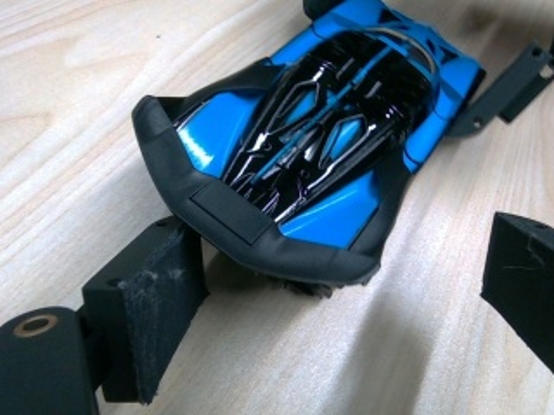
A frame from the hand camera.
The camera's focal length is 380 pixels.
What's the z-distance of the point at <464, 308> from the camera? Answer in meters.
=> 0.118 meters
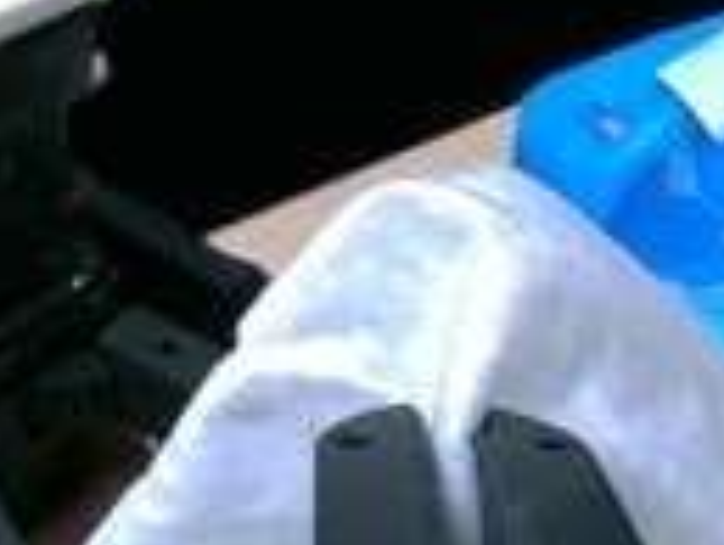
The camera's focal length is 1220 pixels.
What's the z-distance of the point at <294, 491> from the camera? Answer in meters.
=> 0.105 meters
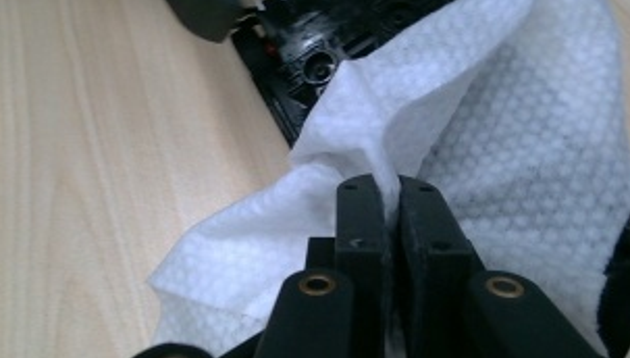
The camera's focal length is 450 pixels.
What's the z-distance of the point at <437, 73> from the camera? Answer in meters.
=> 0.097 meters
